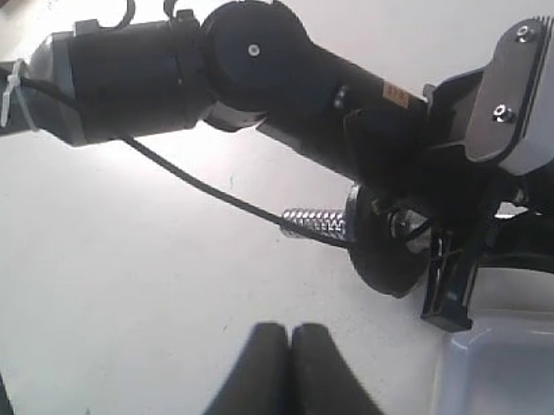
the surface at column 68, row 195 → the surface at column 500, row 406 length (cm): 52.2
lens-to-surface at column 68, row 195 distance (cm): 74.9
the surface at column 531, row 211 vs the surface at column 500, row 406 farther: surface at column 500, row 406
